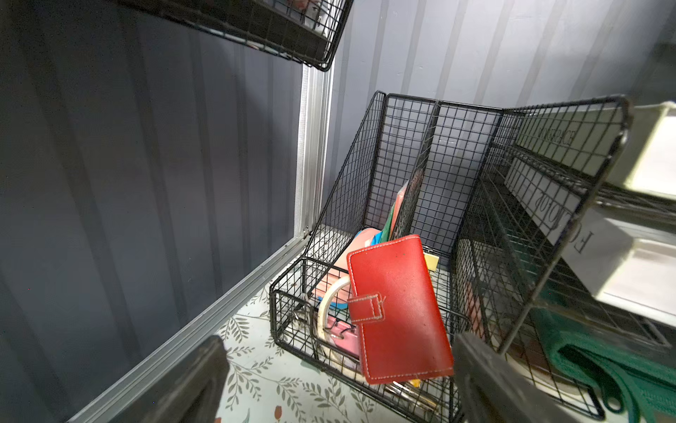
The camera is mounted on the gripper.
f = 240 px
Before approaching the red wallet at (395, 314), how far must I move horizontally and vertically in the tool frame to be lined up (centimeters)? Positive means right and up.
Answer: (4.9, -7.5)
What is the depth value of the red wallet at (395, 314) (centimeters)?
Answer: 20.0
